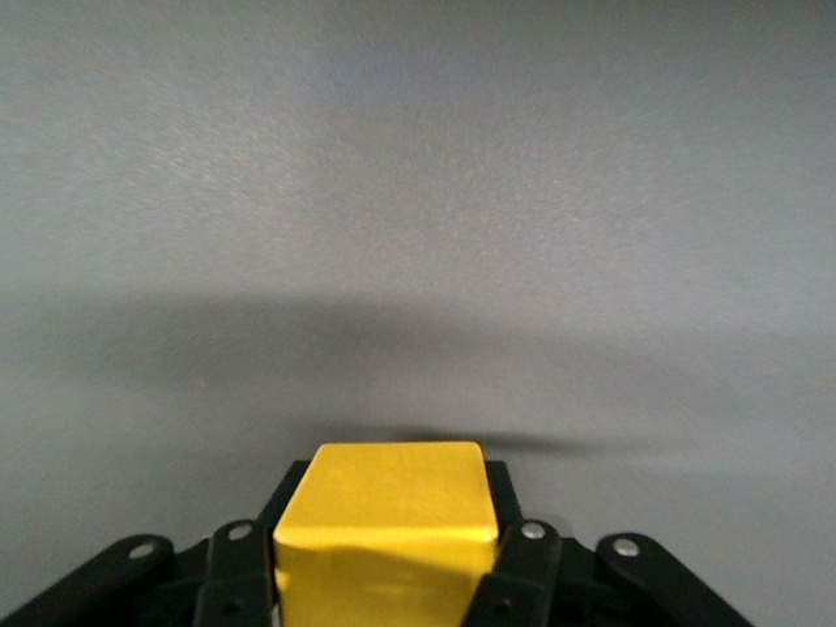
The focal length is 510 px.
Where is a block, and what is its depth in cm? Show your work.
Pixel: (387, 521)
Opposite edges: (273, 534), (498, 534)
Span in pixels = 498 - 273 = 225 px
Actual span: about 4.8 cm
Distance from the camera = focal length * actual span / span in pixels = 510 * 4.8 / 225 = 10.9 cm
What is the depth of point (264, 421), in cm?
18.7
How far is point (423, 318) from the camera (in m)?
0.180
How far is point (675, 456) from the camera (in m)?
0.186
